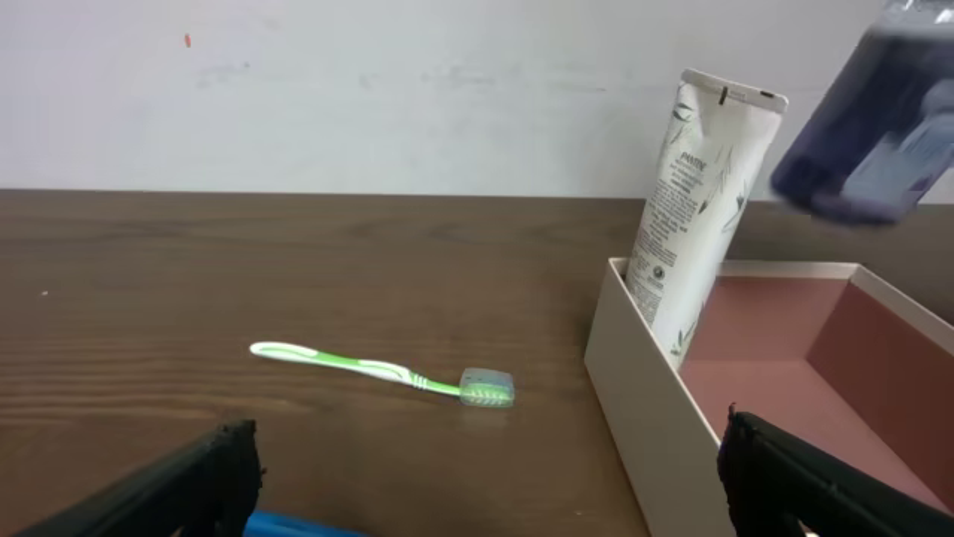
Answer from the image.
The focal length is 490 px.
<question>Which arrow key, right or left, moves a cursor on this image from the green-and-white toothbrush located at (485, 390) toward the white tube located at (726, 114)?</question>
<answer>right</answer>
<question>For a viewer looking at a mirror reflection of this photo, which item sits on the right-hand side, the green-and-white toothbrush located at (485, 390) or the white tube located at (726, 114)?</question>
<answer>the green-and-white toothbrush</answer>
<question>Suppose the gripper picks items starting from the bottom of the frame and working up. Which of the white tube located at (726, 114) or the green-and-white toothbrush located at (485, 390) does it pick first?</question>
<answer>the green-and-white toothbrush</answer>
